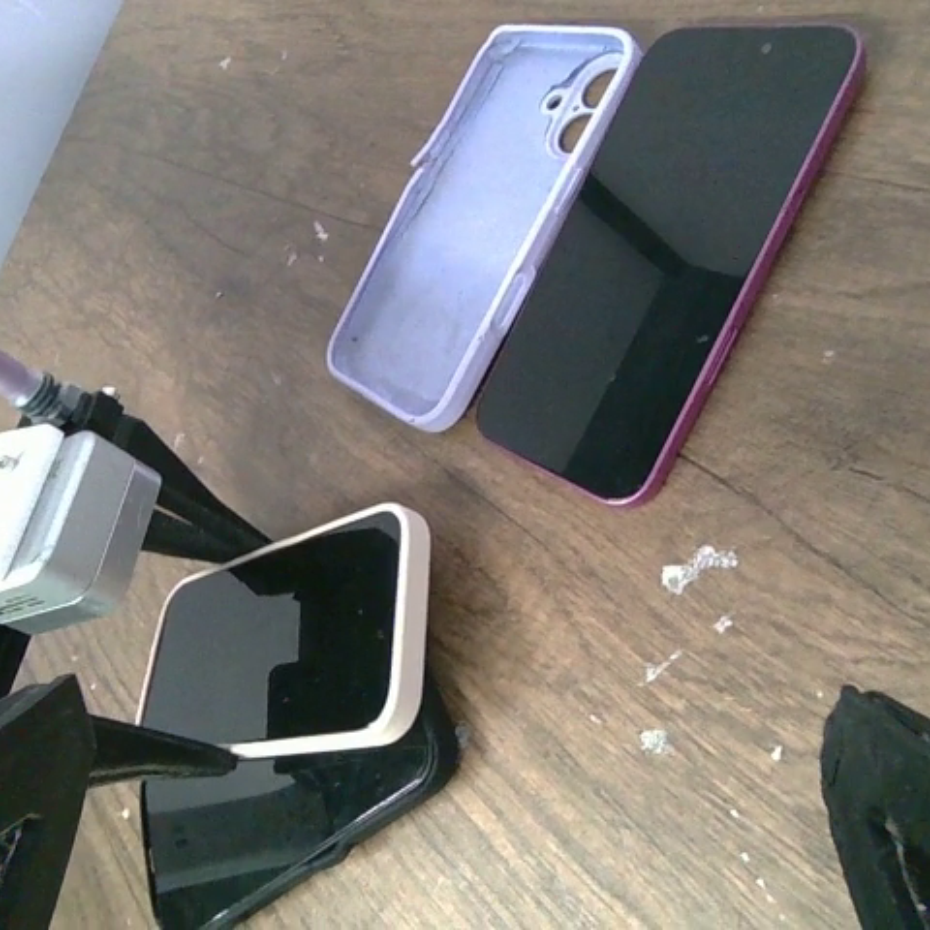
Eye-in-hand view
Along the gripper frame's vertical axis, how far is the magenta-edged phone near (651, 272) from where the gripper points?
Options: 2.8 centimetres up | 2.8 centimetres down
2.8 centimetres up
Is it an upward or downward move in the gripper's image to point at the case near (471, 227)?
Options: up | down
up
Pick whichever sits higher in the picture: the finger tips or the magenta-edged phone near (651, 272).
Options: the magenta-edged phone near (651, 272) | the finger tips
the magenta-edged phone near (651, 272)
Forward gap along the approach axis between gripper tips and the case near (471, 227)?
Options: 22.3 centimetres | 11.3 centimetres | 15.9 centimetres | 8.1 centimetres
22.3 centimetres
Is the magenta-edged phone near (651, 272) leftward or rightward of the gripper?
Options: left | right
right
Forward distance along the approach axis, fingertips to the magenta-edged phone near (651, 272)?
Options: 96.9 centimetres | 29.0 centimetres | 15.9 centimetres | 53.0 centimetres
15.9 centimetres
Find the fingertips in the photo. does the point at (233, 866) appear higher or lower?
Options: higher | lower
lower
